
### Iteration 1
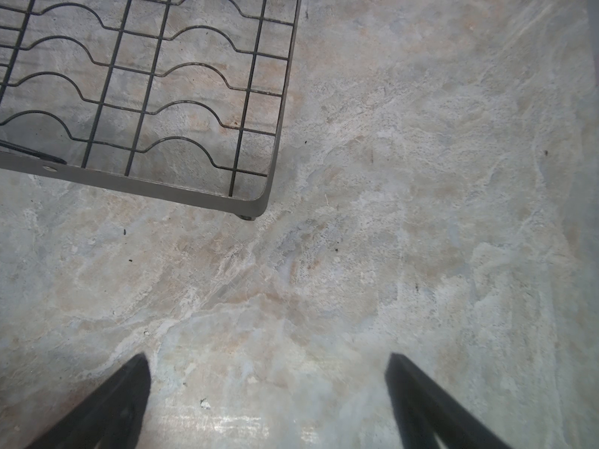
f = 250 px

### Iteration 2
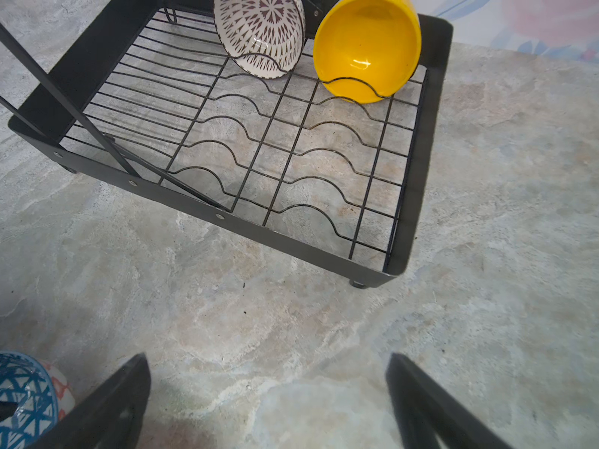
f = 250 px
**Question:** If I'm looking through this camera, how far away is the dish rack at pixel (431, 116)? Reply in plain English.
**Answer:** The dish rack at pixel (431, 116) has a depth from the camera of 10.5 inches.

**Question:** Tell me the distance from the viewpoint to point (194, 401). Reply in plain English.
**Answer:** Point (194, 401) lies at roughly 8.6 inches from the camera.

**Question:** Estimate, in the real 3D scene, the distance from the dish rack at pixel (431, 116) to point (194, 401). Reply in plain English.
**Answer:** The 3D distance between the dish rack at pixel (431, 116) and point (194, 401) comes to 13.4 inches.

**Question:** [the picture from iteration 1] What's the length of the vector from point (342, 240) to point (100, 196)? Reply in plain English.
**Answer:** Point (342, 240) and point (100, 196) are 9.0 inches apart.

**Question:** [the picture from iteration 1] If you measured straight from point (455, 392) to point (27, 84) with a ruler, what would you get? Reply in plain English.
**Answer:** distance from point (455, 392) to point (27, 84) is roughly 18.7 inches

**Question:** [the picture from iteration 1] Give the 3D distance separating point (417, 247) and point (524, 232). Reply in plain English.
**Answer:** Between point (417, 247) and point (524, 232), the distance is 4.1 inches.

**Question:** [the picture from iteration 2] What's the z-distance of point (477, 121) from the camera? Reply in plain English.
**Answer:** The estimated depth of point (477, 121) from the camera is 13.4 inches.

